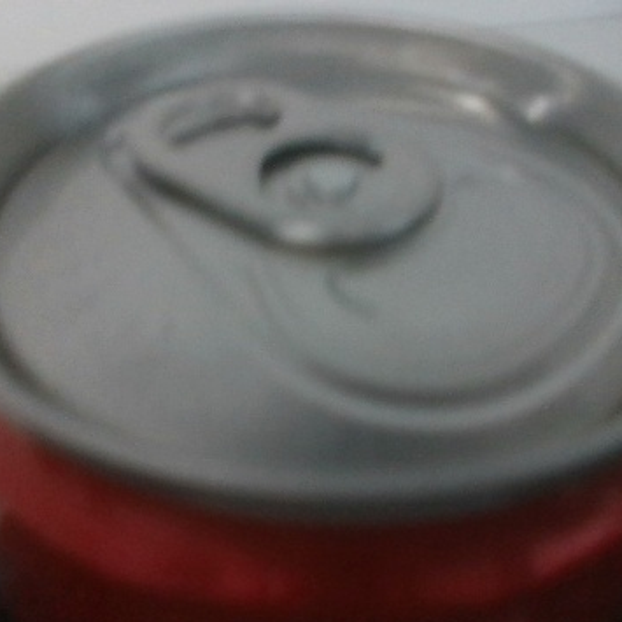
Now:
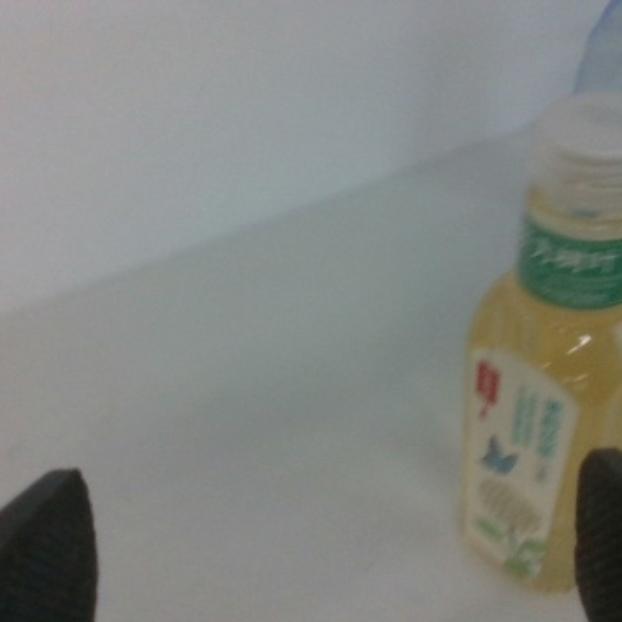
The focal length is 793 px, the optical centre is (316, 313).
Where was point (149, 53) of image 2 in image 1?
out of view
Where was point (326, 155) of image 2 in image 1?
out of view
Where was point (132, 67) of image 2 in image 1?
out of view
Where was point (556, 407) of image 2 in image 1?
out of view
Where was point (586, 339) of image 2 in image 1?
out of view
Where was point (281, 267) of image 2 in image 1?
[451, 77]
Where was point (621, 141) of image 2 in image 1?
out of view
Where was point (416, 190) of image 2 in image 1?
out of view
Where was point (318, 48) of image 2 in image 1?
out of view
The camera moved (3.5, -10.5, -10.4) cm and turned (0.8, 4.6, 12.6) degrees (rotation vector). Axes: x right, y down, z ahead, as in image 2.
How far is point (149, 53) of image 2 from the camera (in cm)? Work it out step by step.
In image 1: out of view, so can't triangulate
Estimated depth ≈ 49.1 cm
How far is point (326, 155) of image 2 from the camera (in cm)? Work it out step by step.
In image 1: out of view, so can't triangulate
Estimated depth ≈ 59.0 cm
